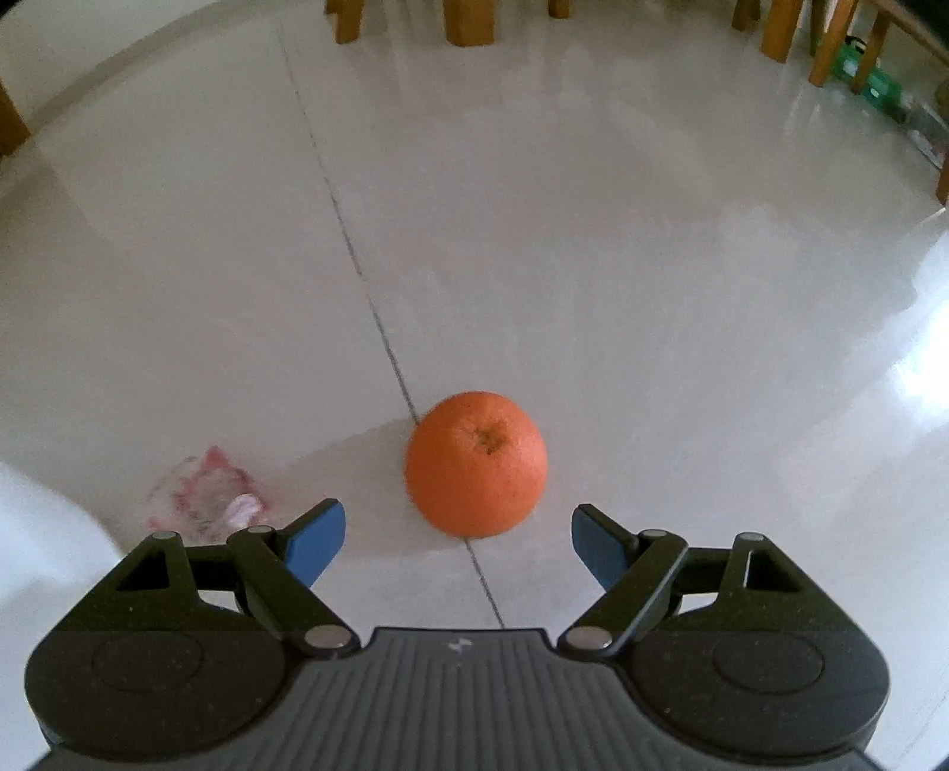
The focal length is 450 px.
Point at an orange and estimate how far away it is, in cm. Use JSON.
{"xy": [475, 456], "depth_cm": 21.5}
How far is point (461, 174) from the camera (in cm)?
36.1
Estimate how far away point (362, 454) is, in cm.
25.6
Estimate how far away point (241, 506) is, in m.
0.24
